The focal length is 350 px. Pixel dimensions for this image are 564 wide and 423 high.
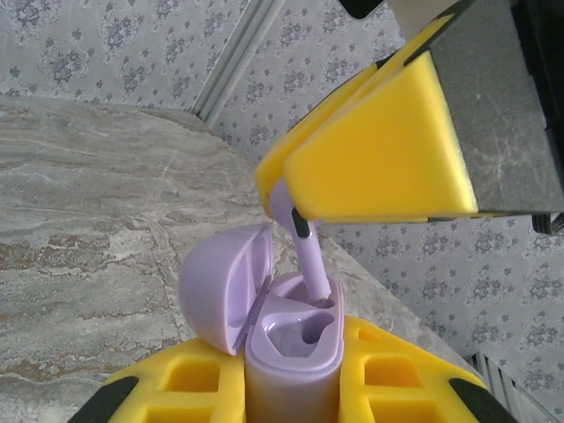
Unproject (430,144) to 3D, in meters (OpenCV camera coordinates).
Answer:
(0.029, -0.013, 0.066)

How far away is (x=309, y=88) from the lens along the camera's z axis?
659mm

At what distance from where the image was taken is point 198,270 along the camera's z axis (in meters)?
0.072

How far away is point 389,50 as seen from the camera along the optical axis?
58.9 centimetres

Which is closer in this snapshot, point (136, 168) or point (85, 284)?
point (85, 284)

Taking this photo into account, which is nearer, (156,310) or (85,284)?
(85,284)

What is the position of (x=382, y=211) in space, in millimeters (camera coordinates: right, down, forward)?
(21, 0, 72)

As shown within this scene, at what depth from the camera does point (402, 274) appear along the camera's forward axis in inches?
25.54

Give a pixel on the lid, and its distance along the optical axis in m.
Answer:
(220, 286), 0.068 m

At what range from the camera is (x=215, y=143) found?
0.649 metres

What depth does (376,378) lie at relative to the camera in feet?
0.241

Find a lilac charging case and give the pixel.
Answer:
(293, 357)

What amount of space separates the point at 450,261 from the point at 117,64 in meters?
0.637

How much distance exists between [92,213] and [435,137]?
354 mm

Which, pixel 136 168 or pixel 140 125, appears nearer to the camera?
pixel 136 168

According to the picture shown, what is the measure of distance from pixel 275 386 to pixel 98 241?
0.306 meters

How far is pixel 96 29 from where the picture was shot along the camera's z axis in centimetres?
45.7

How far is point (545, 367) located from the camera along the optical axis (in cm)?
58.1

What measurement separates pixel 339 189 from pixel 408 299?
25.51 inches
